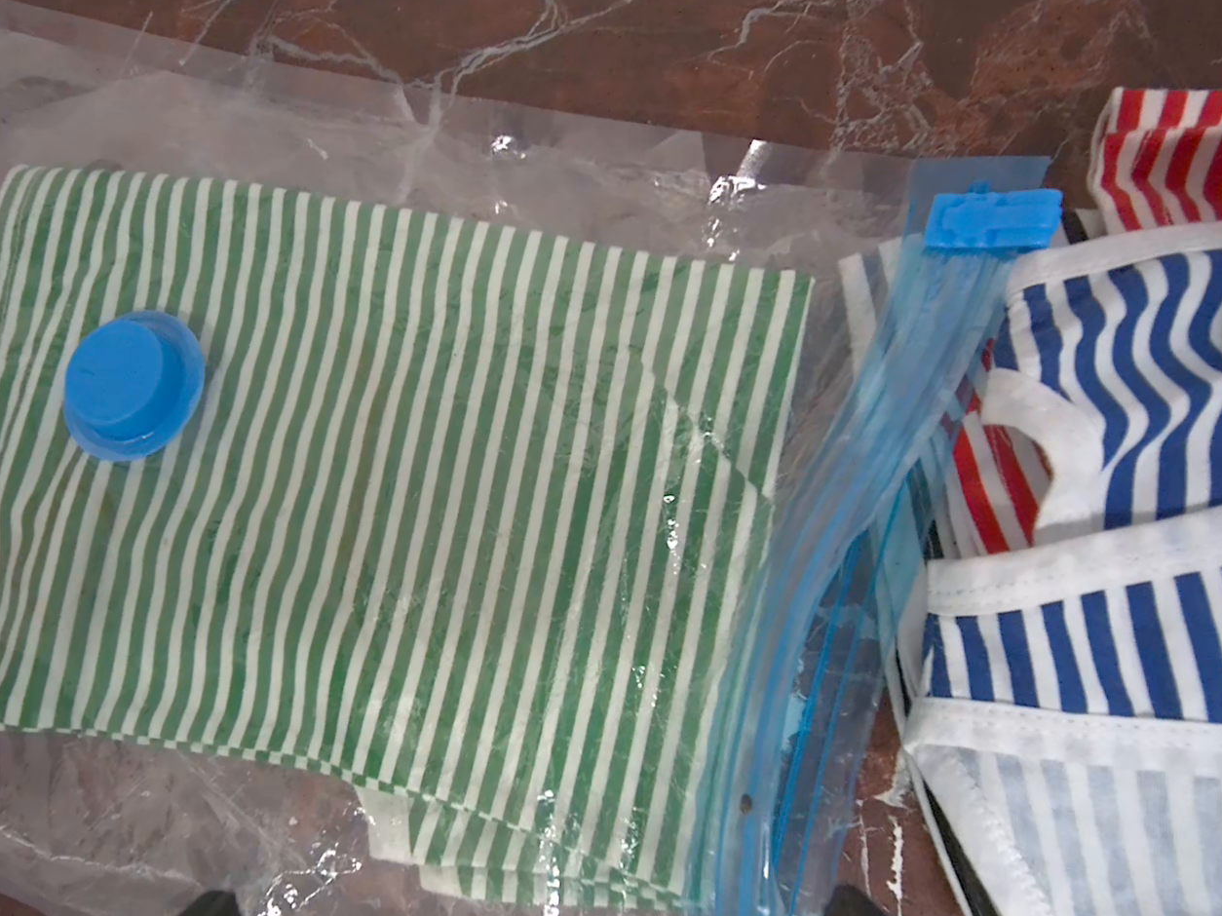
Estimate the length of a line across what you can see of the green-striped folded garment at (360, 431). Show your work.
True span ≈ 18.9 cm
Endpoints: (281, 763), (414, 210)
Span in pixels = √((414 - 281)² + (763 - 210)²) = 569 px
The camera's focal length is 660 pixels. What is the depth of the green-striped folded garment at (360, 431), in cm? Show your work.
Depth = focal length · true span / span in pixels = 660 · 18.9 / 569 = 21.9 cm
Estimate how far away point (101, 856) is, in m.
0.221
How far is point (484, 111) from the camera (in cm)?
24.6
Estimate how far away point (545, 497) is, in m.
0.222
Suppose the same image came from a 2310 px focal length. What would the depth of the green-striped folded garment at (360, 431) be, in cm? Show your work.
Depth = focal length · true span / span in pixels = 2310 · 18.9 / 569 = 76.7 cm
